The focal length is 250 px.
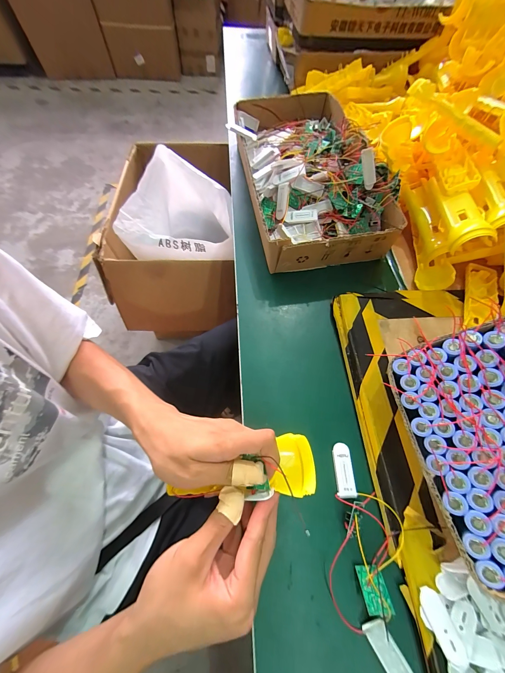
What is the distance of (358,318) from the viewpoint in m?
0.384

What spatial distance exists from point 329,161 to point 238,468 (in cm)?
51.3

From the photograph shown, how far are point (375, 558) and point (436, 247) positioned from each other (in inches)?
16.93

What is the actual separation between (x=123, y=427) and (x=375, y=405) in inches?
15.39

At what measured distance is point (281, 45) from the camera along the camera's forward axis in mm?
691

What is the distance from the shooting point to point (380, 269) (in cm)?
44.3

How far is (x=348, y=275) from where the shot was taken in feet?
1.436

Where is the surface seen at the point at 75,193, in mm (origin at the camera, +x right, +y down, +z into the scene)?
(-1124, -905, 1595)

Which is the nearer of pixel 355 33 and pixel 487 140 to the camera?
pixel 487 140

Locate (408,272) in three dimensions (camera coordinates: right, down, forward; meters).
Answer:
(0.276, -0.113, 0.445)

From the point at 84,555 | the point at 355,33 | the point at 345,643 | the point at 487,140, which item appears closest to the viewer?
the point at 345,643

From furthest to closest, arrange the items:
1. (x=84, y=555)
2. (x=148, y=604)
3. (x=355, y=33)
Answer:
(x=355, y=33)
(x=84, y=555)
(x=148, y=604)

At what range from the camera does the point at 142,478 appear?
399 millimetres

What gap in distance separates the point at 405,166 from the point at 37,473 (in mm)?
691

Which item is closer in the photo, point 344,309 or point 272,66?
point 344,309

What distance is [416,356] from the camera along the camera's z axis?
276 millimetres

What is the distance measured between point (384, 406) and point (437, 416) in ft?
0.244

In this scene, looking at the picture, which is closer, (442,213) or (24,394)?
(24,394)

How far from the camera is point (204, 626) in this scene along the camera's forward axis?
176 mm

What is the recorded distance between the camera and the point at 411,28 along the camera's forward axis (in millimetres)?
612

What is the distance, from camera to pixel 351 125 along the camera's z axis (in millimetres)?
496

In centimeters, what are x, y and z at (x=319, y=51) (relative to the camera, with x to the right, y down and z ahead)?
(16.5, -70.6, 62.4)

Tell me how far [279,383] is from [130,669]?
0.906ft
